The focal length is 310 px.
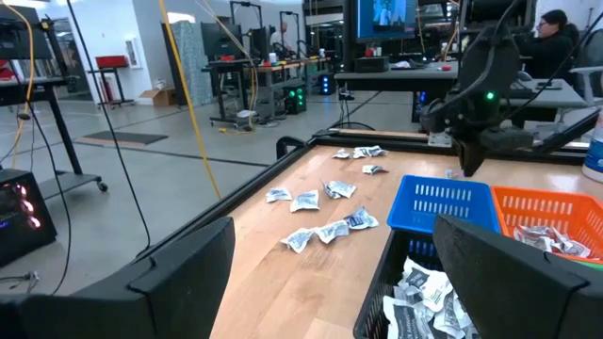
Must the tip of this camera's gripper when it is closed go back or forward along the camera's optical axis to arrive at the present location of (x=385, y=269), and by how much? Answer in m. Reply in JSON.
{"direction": "forward", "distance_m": 0.186}

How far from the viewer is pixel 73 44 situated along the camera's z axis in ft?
12.73

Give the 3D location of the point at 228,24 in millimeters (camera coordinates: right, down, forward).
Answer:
(-1009, -1984, 4046)

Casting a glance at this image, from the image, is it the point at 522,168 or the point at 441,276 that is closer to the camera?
the point at 441,276

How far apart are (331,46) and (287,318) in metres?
4.44

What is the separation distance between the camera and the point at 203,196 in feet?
6.94

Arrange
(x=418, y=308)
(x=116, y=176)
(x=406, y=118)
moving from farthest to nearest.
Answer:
(x=406, y=118) → (x=116, y=176) → (x=418, y=308)

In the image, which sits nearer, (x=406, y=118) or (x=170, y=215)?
(x=170, y=215)

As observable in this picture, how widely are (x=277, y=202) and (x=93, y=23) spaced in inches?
205.85

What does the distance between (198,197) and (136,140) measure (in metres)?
1.76

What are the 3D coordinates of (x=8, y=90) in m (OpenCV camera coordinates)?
(-1.751, -0.484, 1.788)

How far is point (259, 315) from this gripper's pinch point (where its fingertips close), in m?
0.24

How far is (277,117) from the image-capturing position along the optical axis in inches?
156.62

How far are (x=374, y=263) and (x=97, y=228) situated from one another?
2.00 m

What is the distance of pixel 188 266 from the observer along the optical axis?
0.243ft

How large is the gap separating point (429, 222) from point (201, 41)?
14.358 feet

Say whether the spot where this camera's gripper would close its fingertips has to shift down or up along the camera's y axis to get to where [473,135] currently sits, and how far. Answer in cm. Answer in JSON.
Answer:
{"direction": "up", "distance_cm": 7.0}

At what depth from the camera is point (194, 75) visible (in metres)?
4.12

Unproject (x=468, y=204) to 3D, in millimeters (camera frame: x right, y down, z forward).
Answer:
(230, 45, 425)

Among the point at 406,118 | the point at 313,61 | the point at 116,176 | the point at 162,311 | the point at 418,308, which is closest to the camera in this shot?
the point at 162,311

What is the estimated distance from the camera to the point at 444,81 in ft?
3.56

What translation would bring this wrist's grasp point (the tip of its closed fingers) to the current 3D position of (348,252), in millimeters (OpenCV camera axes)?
(47, 86, 288)

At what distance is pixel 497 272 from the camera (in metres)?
0.07

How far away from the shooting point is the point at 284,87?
3.94 m

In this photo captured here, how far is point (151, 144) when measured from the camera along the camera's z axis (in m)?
3.21

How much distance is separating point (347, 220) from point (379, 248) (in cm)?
7.4

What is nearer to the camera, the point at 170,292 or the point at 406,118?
the point at 170,292
